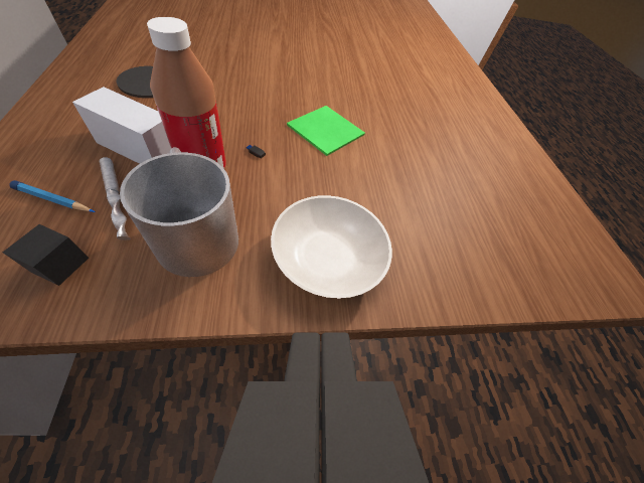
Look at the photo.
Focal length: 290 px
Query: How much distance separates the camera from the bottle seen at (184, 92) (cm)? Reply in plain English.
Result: Measured from the camera, the bottle seen at (184, 92) is 25.9 centimetres away.
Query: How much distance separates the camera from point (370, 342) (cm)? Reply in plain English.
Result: Measured from the camera, point (370, 342) is 119.8 centimetres away.
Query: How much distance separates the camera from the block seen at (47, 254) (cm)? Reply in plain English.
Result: Measured from the camera, the block seen at (47, 254) is 24.2 centimetres away.
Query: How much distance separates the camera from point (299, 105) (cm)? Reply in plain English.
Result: Measured from the camera, point (299, 105) is 48.2 centimetres away.
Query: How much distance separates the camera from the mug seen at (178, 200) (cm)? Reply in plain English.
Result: Measured from the camera, the mug seen at (178, 200) is 30.3 centimetres away.
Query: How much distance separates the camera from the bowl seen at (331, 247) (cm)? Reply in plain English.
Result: Measured from the camera, the bowl seen at (331, 247) is 32.6 centimetres away.
